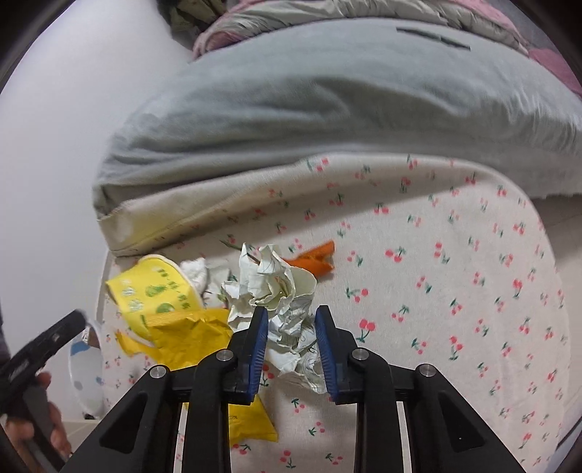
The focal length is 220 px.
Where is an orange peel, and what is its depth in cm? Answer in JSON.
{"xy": [313, 260], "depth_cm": 17.9}
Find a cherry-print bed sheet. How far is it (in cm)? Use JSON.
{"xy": [454, 291], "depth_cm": 14.7}
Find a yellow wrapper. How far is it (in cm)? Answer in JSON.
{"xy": [189, 338], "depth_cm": 14.4}
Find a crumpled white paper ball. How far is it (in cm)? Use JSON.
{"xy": [276, 291], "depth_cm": 12.8}
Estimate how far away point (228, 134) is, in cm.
17.2
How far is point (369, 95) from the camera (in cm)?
14.9
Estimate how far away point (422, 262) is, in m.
0.165
